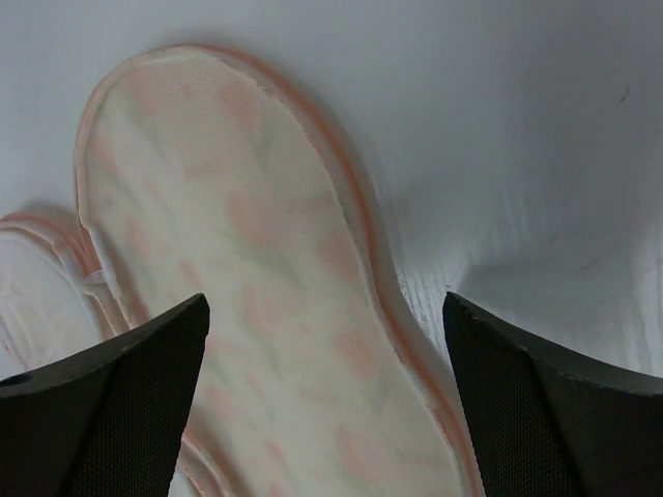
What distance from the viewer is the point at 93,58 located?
0.226m

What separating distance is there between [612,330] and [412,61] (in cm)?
11.4

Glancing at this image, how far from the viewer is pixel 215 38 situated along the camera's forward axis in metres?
0.179

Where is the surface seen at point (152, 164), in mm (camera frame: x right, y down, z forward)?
(-97, -47, 222)

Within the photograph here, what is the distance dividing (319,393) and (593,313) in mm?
127

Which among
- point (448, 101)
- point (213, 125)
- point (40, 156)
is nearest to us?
point (448, 101)

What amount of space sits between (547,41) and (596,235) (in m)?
0.062

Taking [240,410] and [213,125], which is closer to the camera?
[213,125]

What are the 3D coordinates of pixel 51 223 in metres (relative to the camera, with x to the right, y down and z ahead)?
(-0.198, -0.019, 0.285)

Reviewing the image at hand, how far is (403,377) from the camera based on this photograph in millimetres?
176

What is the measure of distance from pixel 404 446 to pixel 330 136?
0.139 m

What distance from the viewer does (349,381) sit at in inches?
7.50

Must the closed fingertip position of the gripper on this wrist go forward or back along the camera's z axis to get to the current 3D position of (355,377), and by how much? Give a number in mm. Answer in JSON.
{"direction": "forward", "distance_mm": 39}

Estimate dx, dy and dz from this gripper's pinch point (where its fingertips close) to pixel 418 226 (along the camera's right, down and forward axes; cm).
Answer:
(3.6, -3.0, 0.8)

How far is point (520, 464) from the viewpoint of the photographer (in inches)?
3.59

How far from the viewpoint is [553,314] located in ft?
0.464

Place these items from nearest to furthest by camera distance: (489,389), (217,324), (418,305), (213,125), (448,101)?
(489,389) → (448,101) → (418,305) → (213,125) → (217,324)

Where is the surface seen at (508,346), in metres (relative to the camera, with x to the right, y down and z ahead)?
(0.043, 0.023, 0.097)

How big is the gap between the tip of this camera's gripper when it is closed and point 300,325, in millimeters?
54

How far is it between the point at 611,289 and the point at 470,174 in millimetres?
59

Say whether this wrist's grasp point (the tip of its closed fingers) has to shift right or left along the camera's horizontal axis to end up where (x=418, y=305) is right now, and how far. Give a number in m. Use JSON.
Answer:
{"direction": "right", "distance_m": 0.038}

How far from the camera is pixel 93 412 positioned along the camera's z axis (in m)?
0.077

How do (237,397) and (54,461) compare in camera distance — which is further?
(237,397)

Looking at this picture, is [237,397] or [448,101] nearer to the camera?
[448,101]

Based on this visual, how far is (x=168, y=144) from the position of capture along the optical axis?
21.1cm

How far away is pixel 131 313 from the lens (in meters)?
0.264

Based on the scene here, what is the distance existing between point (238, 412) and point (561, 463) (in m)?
0.207
